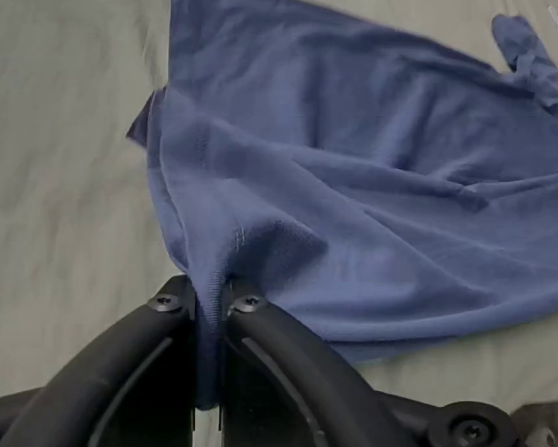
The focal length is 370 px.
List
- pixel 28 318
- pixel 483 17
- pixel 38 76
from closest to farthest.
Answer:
pixel 28 318, pixel 38 76, pixel 483 17

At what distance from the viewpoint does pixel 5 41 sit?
191 mm

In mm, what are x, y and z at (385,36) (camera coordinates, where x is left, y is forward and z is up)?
(-108, 312, 168)

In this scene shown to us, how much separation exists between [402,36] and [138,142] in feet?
0.886

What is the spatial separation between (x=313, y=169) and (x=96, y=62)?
0.548ft

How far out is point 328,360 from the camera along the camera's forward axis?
0.077 meters

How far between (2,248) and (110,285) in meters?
0.066

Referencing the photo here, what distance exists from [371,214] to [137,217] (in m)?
0.146

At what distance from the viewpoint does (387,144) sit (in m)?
0.272

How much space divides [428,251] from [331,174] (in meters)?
0.088

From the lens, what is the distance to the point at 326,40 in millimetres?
284

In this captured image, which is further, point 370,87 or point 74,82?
point 370,87

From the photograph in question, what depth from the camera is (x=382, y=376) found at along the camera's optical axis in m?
0.233

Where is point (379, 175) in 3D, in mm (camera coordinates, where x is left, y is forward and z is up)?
(-70, 252, 30)

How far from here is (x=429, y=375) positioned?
0.250m

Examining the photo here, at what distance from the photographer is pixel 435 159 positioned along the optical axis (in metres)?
0.289

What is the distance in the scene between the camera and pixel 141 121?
0.217 metres

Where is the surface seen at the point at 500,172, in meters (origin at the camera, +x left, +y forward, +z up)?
(-0.208, 0.311, 0.033)

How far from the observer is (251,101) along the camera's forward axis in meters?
0.245

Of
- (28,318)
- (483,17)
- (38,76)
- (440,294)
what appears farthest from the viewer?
(483,17)

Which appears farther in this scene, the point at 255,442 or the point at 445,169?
the point at 445,169

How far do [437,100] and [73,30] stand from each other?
316 millimetres
